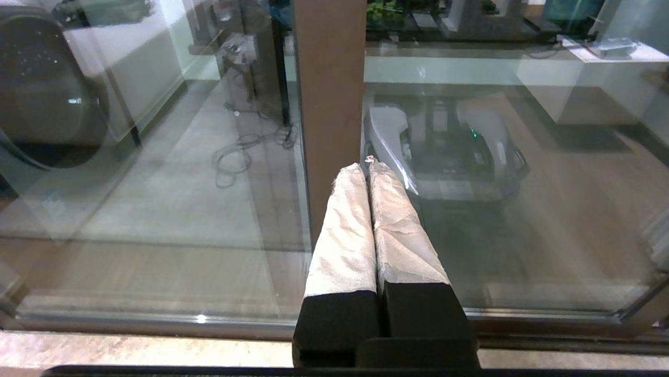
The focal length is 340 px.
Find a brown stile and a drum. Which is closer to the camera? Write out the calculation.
Brown stile: at (330, 95), depth: about 45.2 cm
Drum: at (42, 100), depth: about 50.4 cm
Compare the depths: 45.2 < 50.4
Closer to the camera: brown stile
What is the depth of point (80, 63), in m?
0.46
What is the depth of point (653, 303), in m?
0.89
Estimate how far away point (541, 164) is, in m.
0.58
